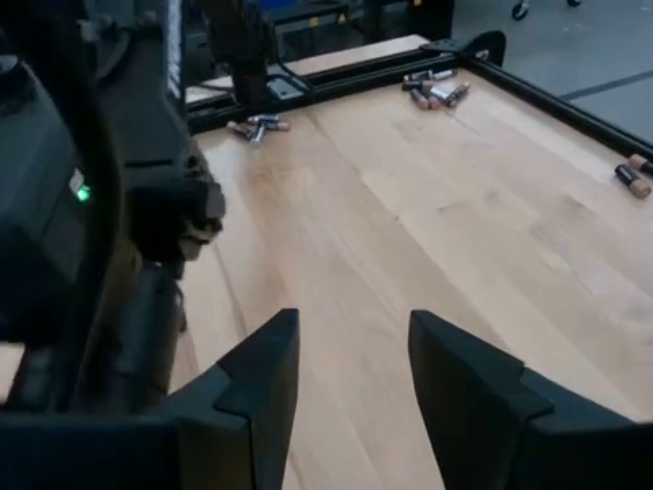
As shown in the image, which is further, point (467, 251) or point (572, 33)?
point (572, 33)

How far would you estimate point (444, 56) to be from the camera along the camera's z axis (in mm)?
756

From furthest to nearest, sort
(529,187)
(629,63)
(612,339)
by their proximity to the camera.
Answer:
(629,63) → (529,187) → (612,339)

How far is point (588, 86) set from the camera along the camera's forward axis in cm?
253.9

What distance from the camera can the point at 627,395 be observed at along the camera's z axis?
0.320 meters

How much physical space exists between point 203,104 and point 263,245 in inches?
13.08

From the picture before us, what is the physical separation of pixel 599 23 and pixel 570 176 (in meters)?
3.587

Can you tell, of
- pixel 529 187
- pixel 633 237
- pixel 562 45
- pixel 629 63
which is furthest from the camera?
pixel 562 45

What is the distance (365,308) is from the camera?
39.2 centimetres

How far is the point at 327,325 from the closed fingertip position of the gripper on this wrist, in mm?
276

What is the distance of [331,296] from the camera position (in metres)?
0.405

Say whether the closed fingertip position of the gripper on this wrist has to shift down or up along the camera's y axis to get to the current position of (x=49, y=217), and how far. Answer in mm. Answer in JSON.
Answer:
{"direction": "up", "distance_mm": 26}

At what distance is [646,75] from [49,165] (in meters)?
3.292

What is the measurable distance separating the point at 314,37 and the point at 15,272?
2535 mm

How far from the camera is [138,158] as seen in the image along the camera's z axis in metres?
0.203

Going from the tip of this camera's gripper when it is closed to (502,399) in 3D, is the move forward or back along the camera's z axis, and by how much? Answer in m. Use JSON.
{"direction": "back", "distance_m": 0.045}

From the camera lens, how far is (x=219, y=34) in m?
0.571

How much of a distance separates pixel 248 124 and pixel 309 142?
11.2 cm

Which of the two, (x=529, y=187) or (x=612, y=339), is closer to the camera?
(x=612, y=339)

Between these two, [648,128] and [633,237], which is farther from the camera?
[648,128]

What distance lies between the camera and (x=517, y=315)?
37.7 centimetres

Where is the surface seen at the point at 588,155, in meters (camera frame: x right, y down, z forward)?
(0.321, -0.109, 0.545)

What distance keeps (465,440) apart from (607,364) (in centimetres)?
33.0

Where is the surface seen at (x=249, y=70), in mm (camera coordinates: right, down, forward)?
(-112, -254, 635)

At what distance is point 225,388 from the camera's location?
0.065 meters

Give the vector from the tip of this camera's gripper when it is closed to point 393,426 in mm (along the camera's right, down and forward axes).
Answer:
(40, 110, 203)

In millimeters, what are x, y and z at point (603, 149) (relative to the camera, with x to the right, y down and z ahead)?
(346, -120, 555)
